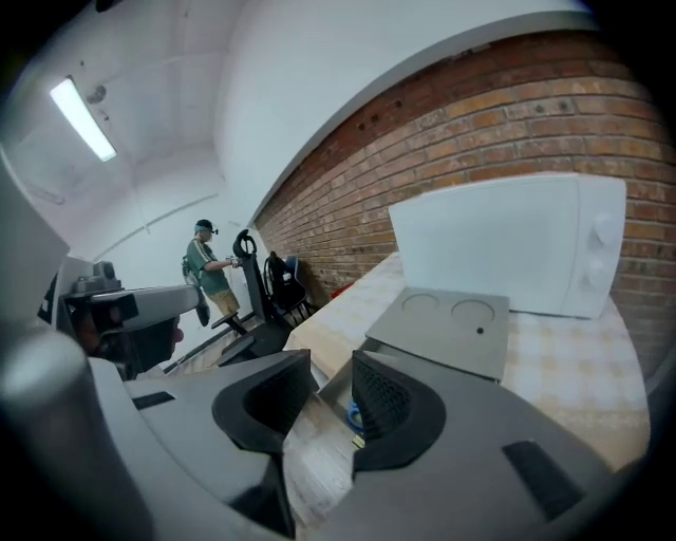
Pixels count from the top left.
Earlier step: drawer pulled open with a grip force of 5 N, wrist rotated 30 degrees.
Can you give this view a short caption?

Robot gripper beside a checkered table

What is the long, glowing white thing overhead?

A ceiling light

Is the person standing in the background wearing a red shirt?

No, the shirt is green.

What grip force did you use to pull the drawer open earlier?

5 N

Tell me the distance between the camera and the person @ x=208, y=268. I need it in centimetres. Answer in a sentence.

Along the camera's viewing axis, the person @ x=208, y=268 is 143.6 centimeters out.

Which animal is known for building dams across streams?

Beavers are known for building dams across streams.

